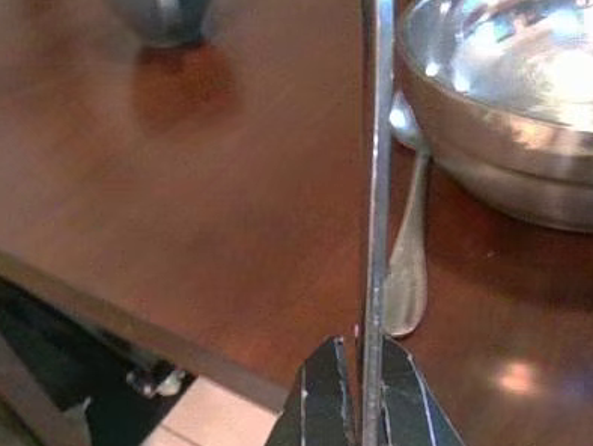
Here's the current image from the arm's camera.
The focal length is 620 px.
[request] Which is the far one, the spot at pixel (395, 392) or the spot at pixel (209, 92)?
[reply] spot at pixel (209, 92)
[request] The spot at pixel (351, 418) vs the spot at pixel (243, 375), which is nearer the lens?
[reply] spot at pixel (351, 418)
[request] Range to the spot at pixel (523, 53)? Report lengths in cm. No need to be exact. Leave out the unit.
[reply] 30
